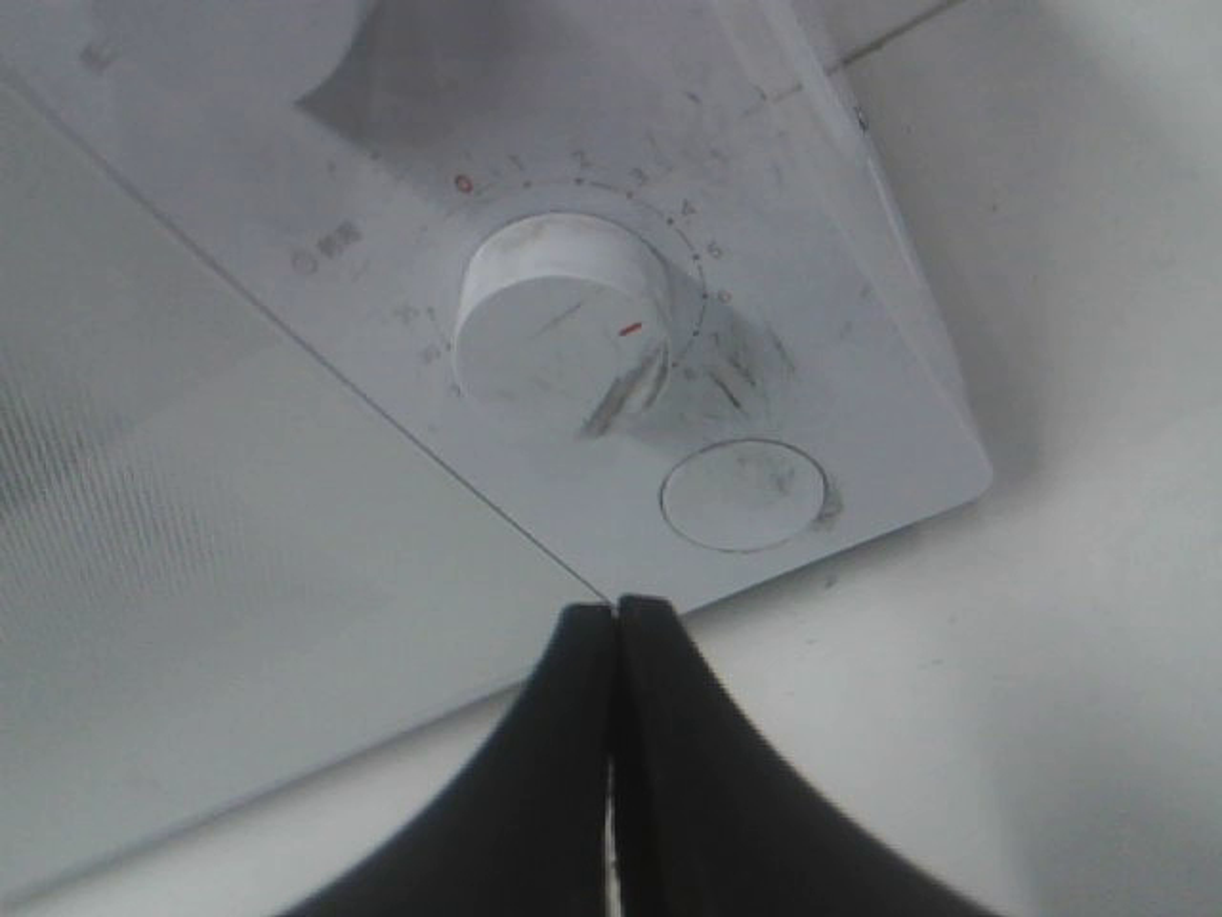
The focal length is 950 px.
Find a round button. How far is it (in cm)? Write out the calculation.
Pixel: (562, 335)
Edge pixels: (554, 432), (575, 215)
Size in pixels = √((575 - 554)² + (432 - 215)²) = 218 px
Real size ≈ 3.8 cm
Distance from the camera = focal length × real size / size in pixels = 950 × 3.8 / 218 = 16.6 cm
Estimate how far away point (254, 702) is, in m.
0.263
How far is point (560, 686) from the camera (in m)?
0.093
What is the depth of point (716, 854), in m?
0.066
